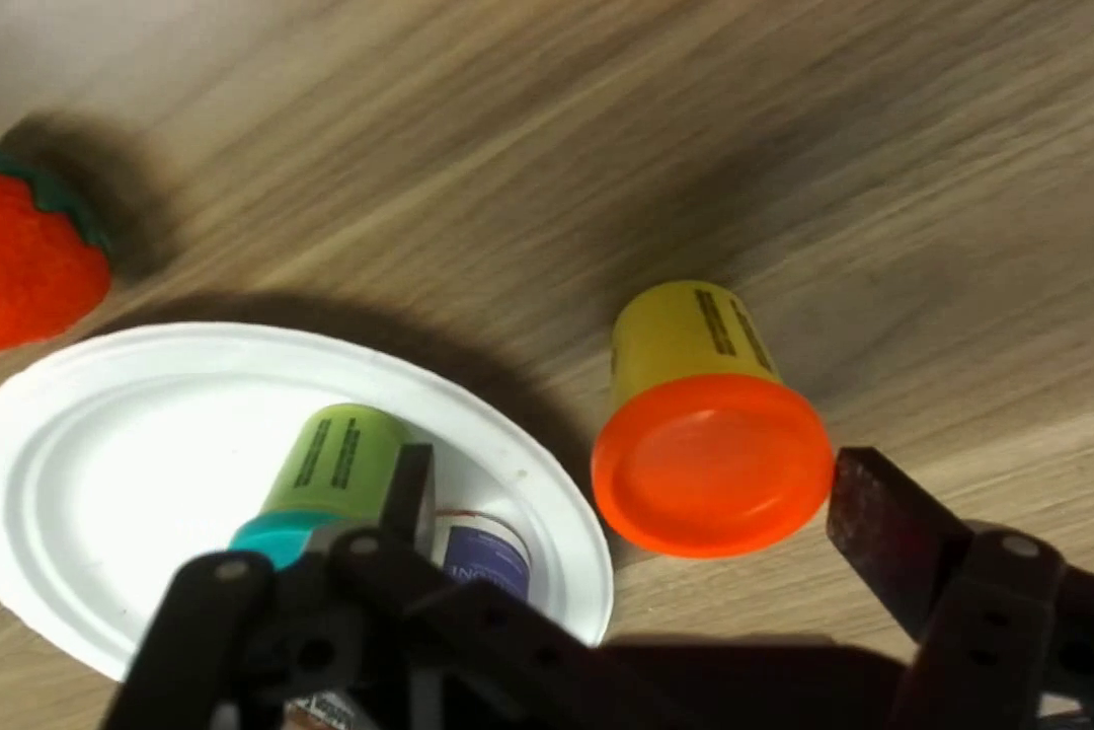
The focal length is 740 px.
Set the gripper width for the orange lid: how wide is it, in centimeters?
Approximately 5.0cm.
